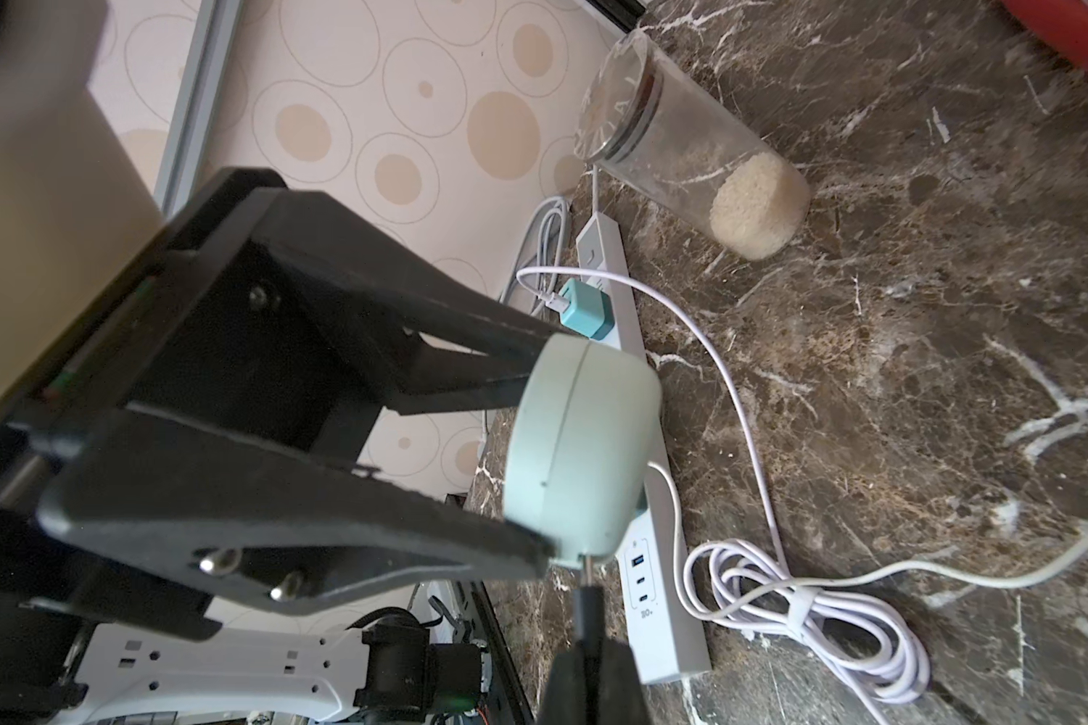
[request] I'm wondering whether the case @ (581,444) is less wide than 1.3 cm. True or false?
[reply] False.
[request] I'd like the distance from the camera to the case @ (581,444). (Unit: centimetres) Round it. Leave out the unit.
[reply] 9
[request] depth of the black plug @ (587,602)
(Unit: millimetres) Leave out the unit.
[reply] 95
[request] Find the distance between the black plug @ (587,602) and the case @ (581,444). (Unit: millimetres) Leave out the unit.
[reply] 31
